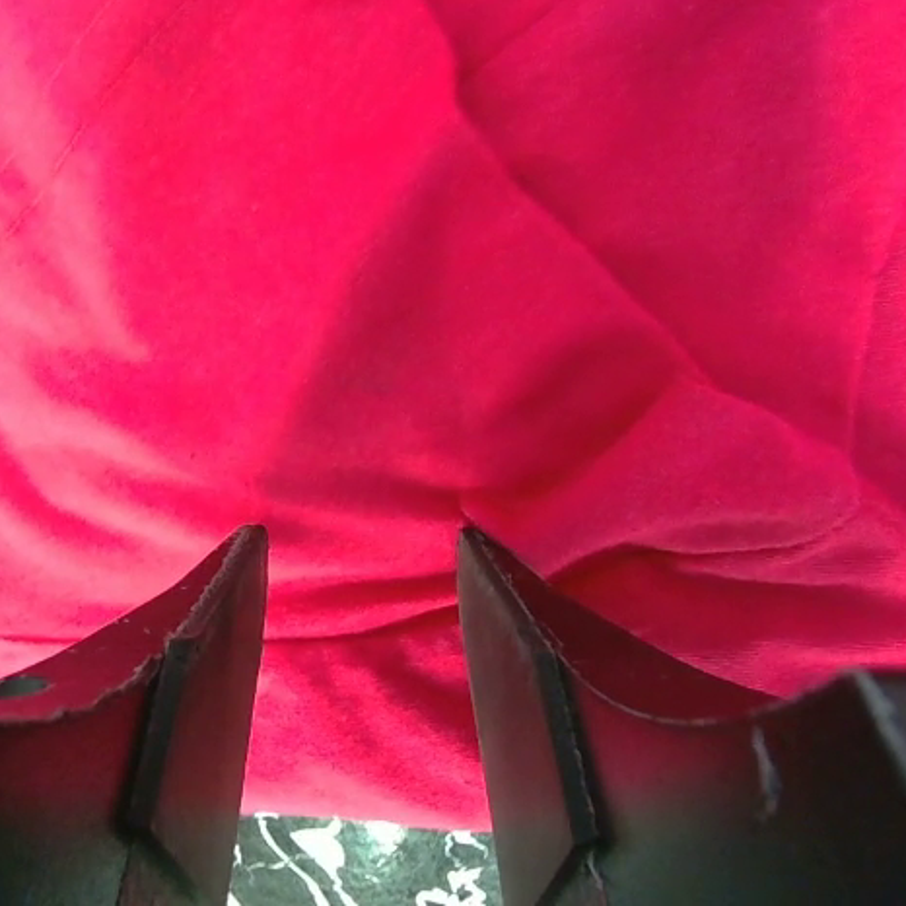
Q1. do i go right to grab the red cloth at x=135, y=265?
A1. no

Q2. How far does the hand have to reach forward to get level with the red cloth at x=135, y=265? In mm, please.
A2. 30 millimeters

